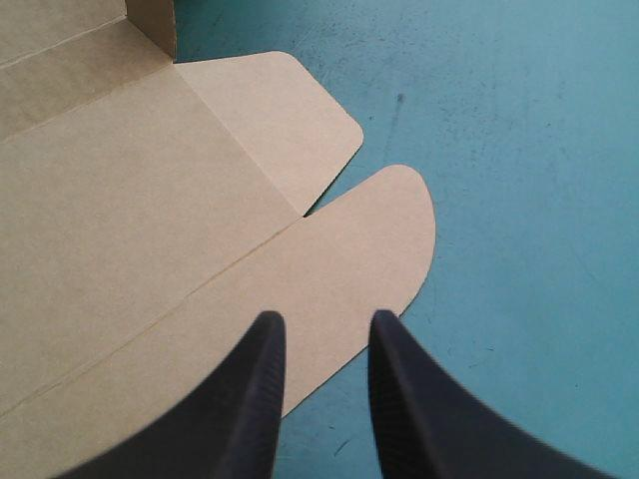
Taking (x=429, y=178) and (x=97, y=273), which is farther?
(x=429, y=178)

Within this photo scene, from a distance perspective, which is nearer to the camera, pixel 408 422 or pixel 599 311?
pixel 408 422

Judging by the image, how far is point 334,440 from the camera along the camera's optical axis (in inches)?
11.64

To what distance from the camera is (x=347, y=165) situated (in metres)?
0.402

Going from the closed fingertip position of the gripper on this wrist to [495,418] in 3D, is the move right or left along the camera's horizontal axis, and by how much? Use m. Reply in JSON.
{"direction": "right", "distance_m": 0.026}

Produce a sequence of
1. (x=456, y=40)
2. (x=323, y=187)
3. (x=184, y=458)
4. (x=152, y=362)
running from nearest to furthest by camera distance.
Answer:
1. (x=184, y=458)
2. (x=152, y=362)
3. (x=323, y=187)
4. (x=456, y=40)

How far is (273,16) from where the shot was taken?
0.489 metres

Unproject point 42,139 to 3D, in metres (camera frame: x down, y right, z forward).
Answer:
(-0.060, -0.215, 0.388)

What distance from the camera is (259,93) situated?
43.5 cm

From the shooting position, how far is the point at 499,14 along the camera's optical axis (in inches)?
20.23

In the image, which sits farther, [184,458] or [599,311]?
[599,311]

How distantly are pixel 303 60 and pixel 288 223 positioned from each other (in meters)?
0.177

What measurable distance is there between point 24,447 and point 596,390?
13.70 inches

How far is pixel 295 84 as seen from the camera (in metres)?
0.444

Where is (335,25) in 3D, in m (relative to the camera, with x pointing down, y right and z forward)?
(-0.188, 0.017, 0.488)

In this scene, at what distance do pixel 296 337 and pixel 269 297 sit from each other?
0.033m

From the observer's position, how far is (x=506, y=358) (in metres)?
0.329

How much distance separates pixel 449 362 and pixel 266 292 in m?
0.130

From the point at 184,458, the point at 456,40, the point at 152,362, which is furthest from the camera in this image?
the point at 456,40

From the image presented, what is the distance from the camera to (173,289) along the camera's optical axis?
1.092 feet

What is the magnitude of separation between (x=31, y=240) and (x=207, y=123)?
0.157 m

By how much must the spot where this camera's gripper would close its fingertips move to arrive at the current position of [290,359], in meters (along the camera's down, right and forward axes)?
(0.060, -0.020, 0.194)

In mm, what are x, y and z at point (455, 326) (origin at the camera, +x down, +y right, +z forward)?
(76, 94, 337)

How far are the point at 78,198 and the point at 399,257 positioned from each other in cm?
23.9

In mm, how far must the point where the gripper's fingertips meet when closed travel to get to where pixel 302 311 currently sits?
214

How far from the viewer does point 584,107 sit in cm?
45.3

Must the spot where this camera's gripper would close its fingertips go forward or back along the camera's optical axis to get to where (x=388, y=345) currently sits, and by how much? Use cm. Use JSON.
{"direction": "back", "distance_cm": 2.3}
